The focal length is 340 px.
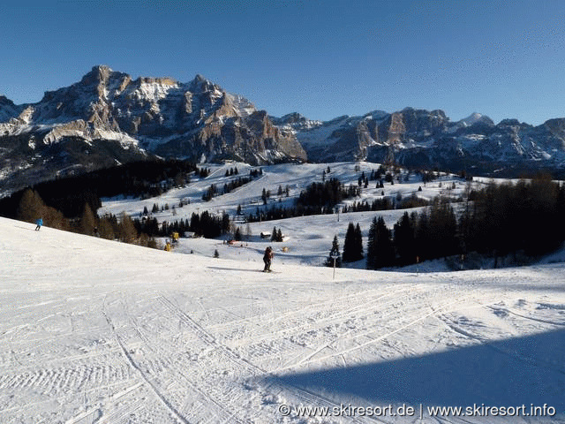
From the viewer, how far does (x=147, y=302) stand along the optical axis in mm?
12570

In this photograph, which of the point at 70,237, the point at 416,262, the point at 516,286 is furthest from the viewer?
the point at 416,262

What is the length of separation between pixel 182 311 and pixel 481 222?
57996mm

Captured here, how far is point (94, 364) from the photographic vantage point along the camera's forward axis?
719 centimetres

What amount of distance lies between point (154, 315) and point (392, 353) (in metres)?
7.31

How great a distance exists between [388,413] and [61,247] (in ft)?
92.0

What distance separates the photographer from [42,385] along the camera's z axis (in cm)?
628

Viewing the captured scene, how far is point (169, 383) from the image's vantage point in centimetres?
643

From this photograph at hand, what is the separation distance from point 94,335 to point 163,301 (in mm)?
3760

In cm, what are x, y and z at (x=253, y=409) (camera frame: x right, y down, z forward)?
(-47, 327, 560)

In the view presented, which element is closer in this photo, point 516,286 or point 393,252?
point 516,286

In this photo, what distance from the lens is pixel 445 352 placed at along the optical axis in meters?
7.71

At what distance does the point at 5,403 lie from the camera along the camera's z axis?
5703 millimetres

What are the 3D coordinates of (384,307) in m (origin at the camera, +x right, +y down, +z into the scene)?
(3.52, 3.31, 11.68)

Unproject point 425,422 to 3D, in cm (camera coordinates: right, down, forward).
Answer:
(222, 328, 527)

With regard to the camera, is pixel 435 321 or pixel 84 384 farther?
pixel 435 321

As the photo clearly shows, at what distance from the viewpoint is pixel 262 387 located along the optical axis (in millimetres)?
6266

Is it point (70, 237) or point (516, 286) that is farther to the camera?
point (70, 237)

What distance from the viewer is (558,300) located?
13.4 metres

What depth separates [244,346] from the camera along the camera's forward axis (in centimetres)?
818

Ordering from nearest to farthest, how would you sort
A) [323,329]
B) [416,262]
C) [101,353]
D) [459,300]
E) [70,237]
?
[101,353] < [323,329] < [459,300] < [70,237] < [416,262]

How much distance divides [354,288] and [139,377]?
10795mm

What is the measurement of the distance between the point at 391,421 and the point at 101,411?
15.3 feet
